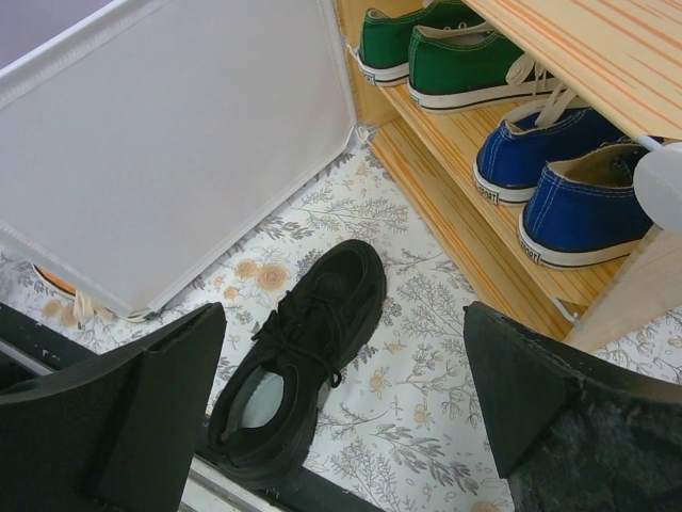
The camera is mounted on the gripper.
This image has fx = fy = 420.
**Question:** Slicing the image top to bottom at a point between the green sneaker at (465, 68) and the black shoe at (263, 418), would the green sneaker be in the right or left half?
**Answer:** Right

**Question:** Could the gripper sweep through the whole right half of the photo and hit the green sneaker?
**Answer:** Yes

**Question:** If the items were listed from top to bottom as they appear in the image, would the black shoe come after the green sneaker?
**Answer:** Yes

